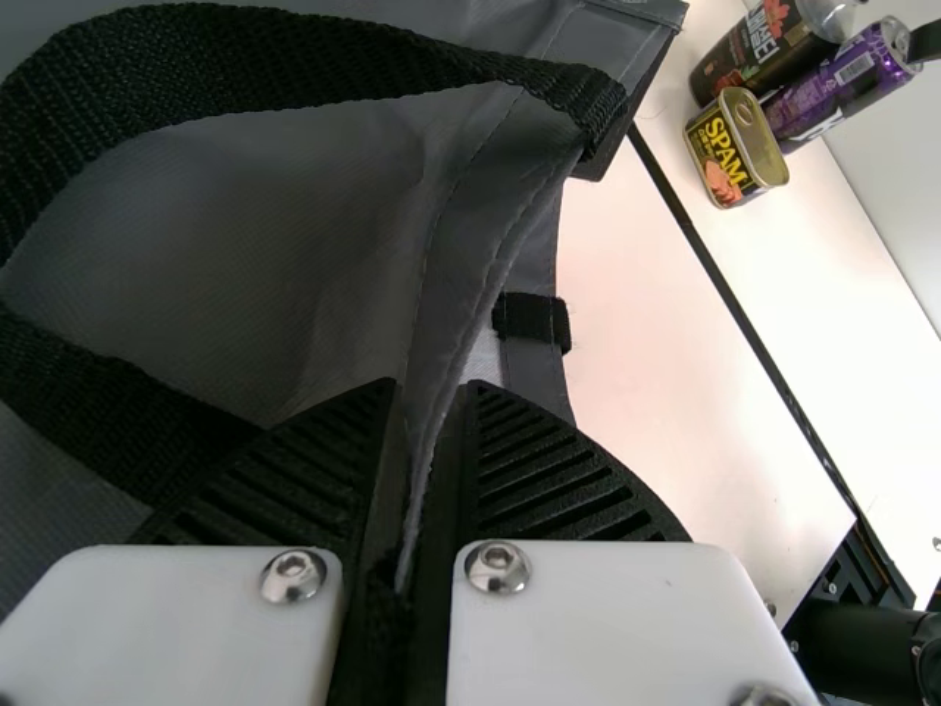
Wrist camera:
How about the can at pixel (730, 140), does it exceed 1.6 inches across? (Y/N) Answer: Y
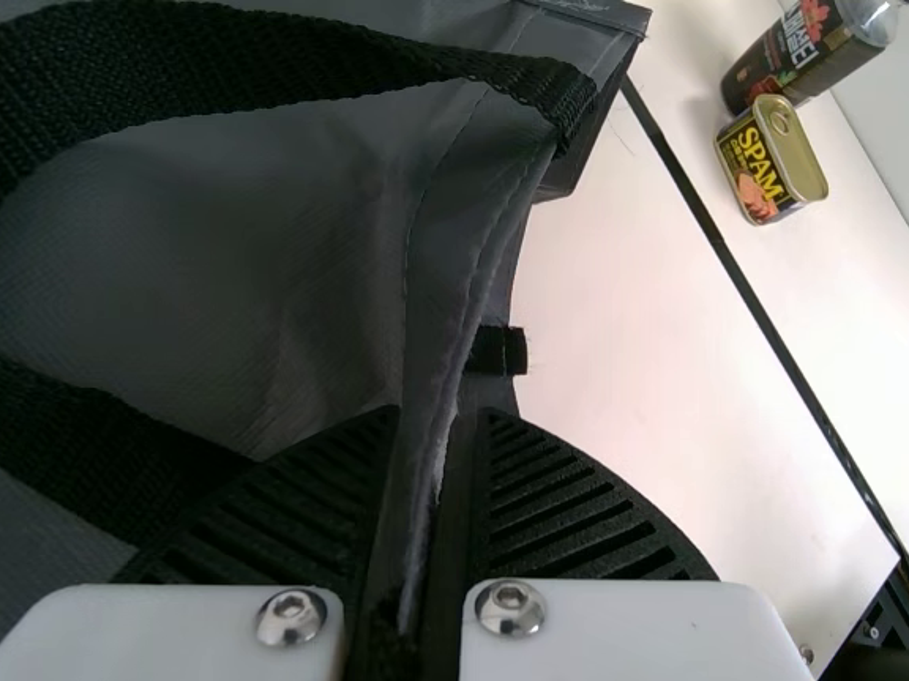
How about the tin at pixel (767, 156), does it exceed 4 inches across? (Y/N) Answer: N
